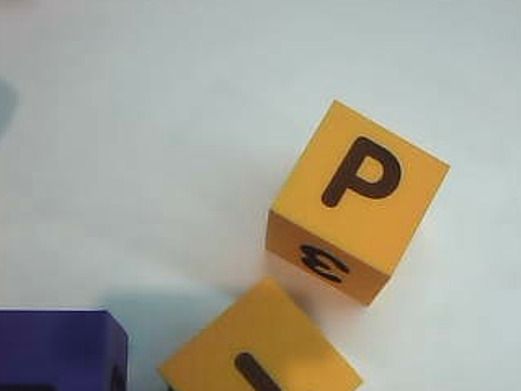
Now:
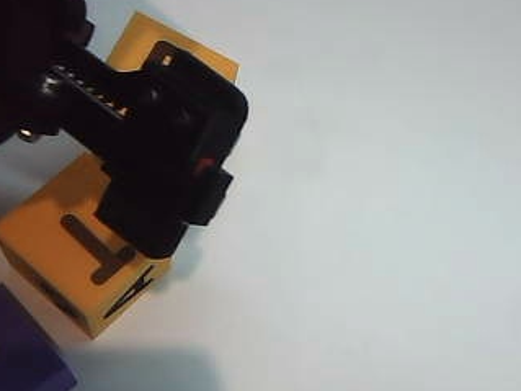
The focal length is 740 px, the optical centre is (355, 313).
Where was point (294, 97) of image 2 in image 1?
[499, 186]
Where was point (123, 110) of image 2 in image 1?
moved
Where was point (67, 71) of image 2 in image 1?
moved
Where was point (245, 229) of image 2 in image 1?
[433, 350]
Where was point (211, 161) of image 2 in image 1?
moved
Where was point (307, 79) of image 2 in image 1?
[515, 164]
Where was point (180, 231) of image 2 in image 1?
moved
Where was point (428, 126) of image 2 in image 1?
out of view
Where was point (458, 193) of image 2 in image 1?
out of view
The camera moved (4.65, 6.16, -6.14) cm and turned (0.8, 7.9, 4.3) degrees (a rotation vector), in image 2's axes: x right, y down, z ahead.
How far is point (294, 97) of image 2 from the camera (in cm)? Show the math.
In image 1: (499, 186)
Lens distortion: small
Without the rotation = (499, 186) rotated by (-0.8, -7.9, -4.3) degrees = (386, 192)
Disparity in y = 192 - 97 = 95 px
Pixels from centre = 192 - 313 = -121 px
Depth = (focal length * move down - pixels from centre * move ahead) / disparity = (740 * 6.16 - (-121) * (-6.14)) / 95 = (4558.4 - 742.94) / 95 = 3815.46 / 95 = 40.2 cm
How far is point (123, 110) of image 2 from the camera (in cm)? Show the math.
In image 1: it moved, so can't triangulate
Estimated depth: about 21.8 cm
